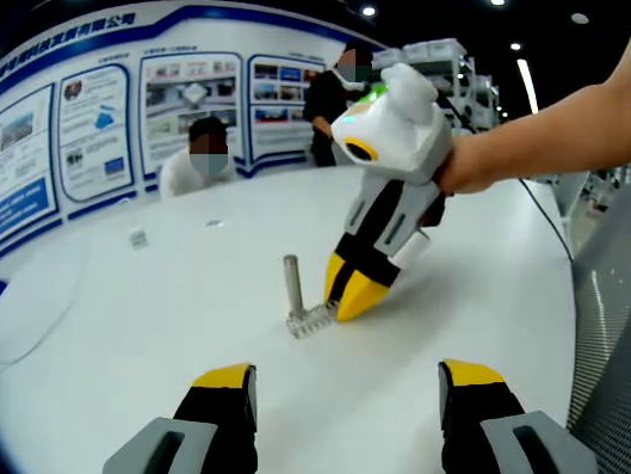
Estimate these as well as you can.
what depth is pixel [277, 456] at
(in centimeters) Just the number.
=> 9.9
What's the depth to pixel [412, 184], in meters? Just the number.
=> 0.181
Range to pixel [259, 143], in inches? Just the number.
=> 91.6
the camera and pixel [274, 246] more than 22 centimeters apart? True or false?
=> true
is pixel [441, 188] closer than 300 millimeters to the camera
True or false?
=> true
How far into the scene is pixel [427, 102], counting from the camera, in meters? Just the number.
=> 0.139
